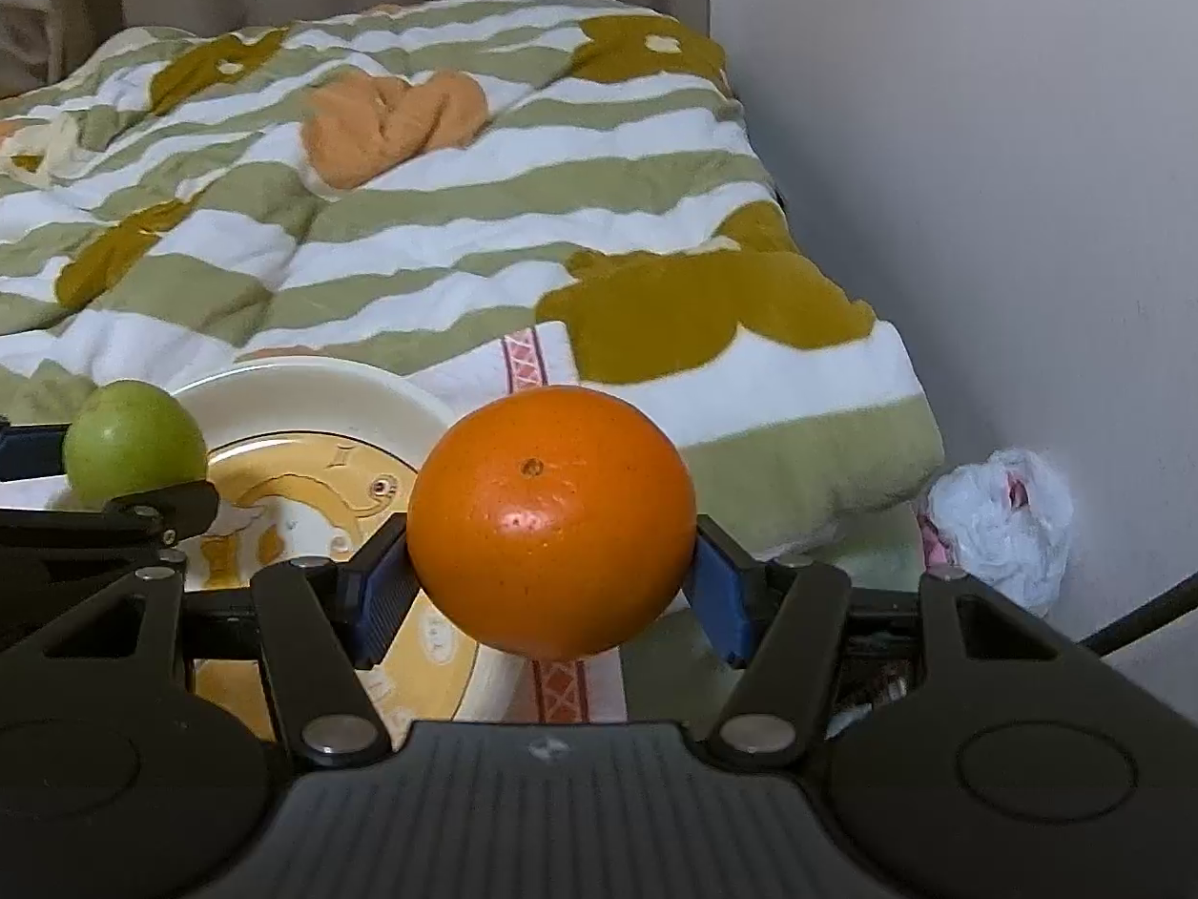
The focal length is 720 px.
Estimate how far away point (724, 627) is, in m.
0.106
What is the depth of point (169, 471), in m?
0.209
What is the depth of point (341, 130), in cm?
74.6
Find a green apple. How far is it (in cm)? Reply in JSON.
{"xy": [131, 437], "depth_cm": 20.2}
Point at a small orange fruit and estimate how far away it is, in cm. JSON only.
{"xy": [554, 506], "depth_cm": 11.5}
